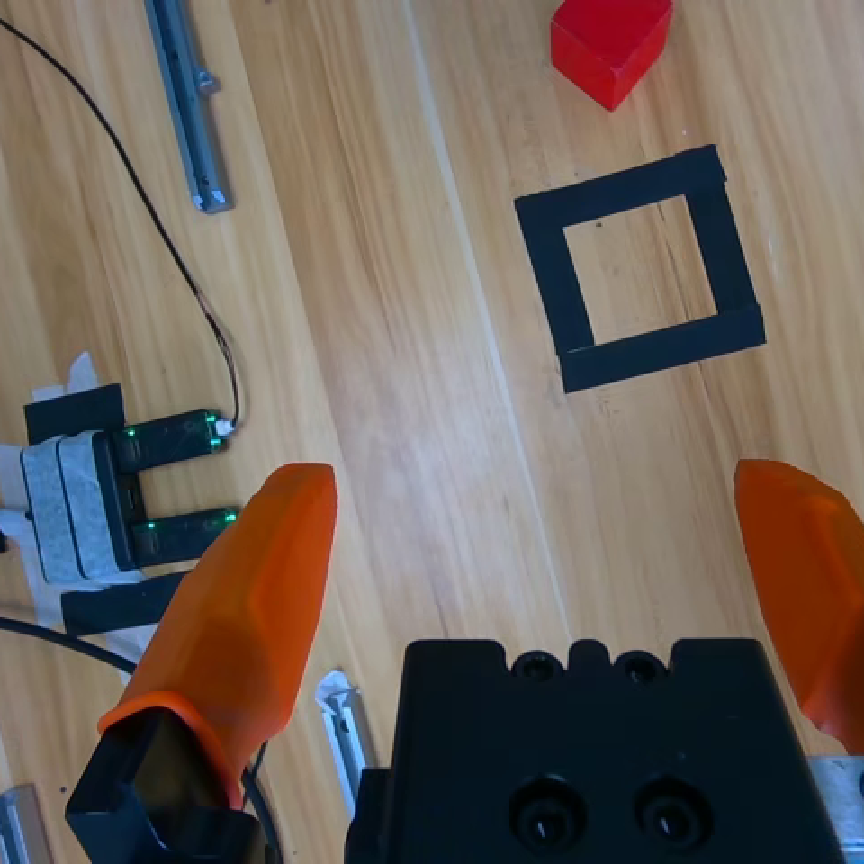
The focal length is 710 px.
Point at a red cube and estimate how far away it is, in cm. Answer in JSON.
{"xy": [607, 44], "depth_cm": 31.2}
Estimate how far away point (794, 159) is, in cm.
34.6
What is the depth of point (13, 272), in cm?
37.8
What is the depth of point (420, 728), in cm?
7.3
